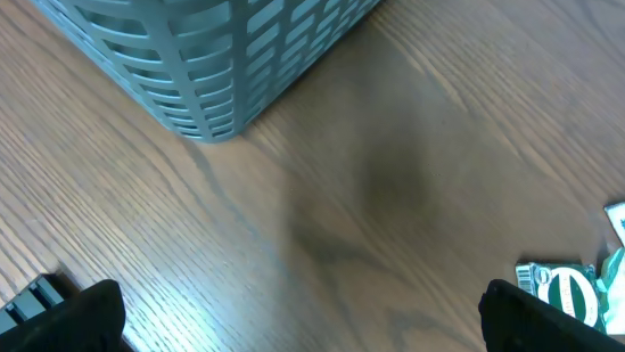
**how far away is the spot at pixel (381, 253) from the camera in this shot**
34.4cm

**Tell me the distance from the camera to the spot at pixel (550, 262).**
36.5cm

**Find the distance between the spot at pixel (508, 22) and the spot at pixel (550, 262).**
27.7cm

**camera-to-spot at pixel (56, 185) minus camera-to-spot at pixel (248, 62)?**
10.4cm

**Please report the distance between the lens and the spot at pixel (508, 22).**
44.0cm

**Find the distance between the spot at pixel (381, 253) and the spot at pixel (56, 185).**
29.9cm

